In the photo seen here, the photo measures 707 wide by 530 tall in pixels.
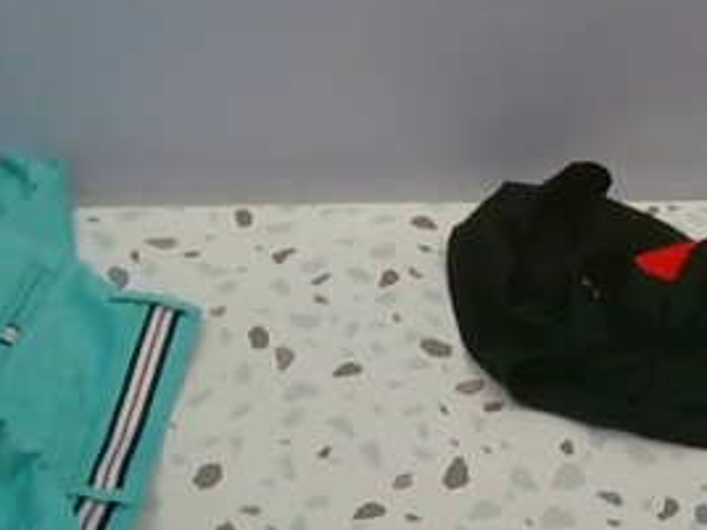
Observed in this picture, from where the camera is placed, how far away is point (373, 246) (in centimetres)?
73.4

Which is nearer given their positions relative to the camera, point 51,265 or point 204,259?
point 51,265

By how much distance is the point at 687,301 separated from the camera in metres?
0.662

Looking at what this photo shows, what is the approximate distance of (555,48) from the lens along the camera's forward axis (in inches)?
29.04

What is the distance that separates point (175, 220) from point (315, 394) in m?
0.185

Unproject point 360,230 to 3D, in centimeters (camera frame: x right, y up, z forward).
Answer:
(0.6, 2.3, 74.5)

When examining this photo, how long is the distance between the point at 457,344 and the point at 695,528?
19.2 cm

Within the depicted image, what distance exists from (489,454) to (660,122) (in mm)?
332

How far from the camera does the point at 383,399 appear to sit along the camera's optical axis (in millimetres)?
625

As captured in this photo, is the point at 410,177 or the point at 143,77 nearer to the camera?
the point at 143,77

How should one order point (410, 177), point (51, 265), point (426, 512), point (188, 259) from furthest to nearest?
point (410, 177), point (188, 259), point (51, 265), point (426, 512)

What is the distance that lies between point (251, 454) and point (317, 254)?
0.599 feet

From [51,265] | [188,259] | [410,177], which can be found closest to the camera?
[51,265]

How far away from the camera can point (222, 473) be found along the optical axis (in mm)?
574

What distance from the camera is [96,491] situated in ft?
1.733

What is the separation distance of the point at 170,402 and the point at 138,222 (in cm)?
17.1

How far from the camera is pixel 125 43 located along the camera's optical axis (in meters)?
0.700

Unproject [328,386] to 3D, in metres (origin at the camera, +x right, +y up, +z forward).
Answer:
(-0.015, -0.074, 0.629)

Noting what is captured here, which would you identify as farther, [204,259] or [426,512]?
[204,259]

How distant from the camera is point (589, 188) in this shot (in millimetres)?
727

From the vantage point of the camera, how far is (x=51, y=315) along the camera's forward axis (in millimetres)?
625

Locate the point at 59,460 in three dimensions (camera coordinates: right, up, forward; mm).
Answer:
(-152, -103, 547)

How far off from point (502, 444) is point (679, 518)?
113 mm
